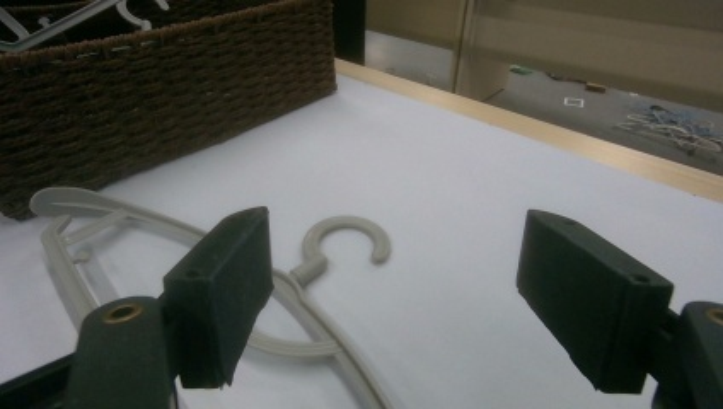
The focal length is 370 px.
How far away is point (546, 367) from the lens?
206mm

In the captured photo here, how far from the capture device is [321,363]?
0.209 metres

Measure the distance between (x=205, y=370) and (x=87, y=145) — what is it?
33.5cm

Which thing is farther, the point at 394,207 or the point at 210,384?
the point at 394,207

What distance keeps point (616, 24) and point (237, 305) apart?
1619 millimetres

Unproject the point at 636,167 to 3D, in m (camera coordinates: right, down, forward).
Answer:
(0.294, -0.039, 0.392)

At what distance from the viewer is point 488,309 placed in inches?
9.30

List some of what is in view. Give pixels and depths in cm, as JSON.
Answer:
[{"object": "basket wall", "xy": [173, 111], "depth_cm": 35.8}]

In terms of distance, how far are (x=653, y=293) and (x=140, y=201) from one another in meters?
0.359

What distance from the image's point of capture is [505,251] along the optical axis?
10.85 inches

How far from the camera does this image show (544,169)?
36.1 centimetres

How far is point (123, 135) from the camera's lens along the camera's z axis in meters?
0.337

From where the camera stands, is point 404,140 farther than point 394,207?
Yes

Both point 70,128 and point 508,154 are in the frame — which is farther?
point 508,154

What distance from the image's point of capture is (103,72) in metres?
0.306

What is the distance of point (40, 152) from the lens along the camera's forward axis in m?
0.298

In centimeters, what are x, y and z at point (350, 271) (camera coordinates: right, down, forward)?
(-0.7, 4.8, 26.2)

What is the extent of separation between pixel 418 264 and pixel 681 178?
12.38 inches
